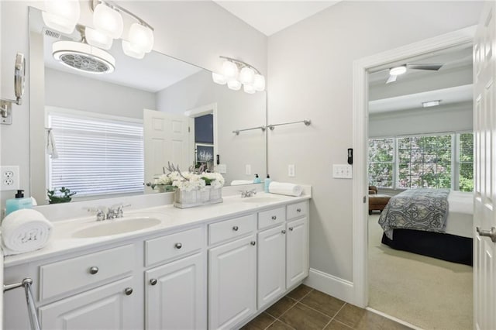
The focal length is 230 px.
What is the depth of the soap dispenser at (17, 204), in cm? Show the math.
Edges: (5, 208), (32, 200)
True span: about 14.0 cm
Apparent span = sqrt((32 - 5)^2 + (208 - 200)^2) = 28 px
Depth = focal length * true span / apparent span = 230 * 14.0 / 28 = 115.0 cm
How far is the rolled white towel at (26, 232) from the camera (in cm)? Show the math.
Edges: (0, 232), (52, 232)
True span: about 19.6 cm
Apparent span = 52 - 0 = 52 px
Depth = focal length * true span / apparent span = 230 * 19.6 / 52 = 86.7 cm
